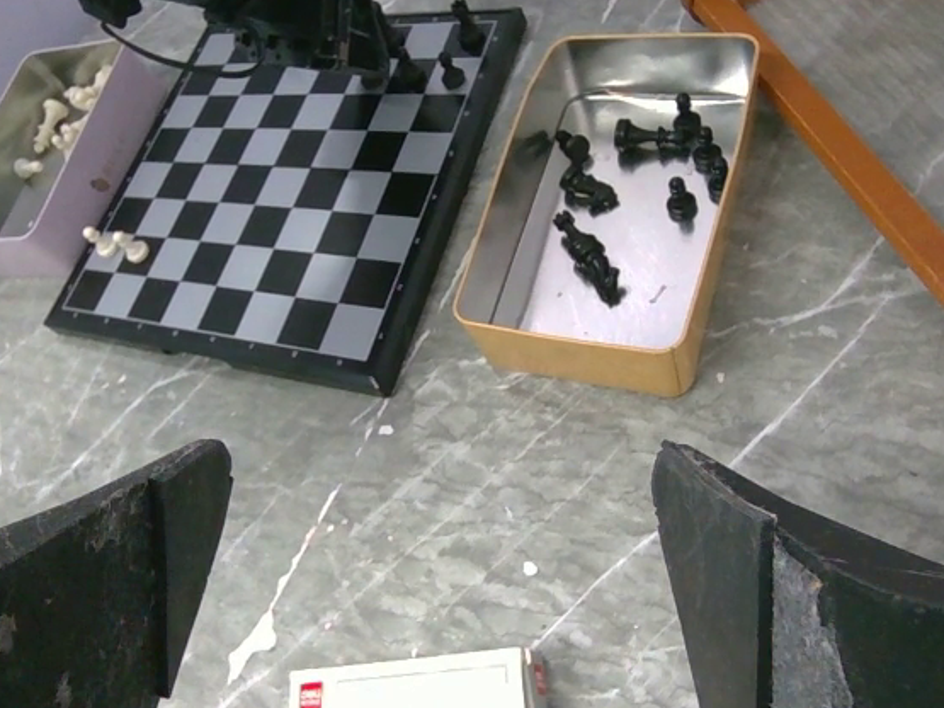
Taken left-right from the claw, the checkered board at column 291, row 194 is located 11.2 centimetres to the left.
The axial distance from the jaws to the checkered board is 32.2 centimetres.
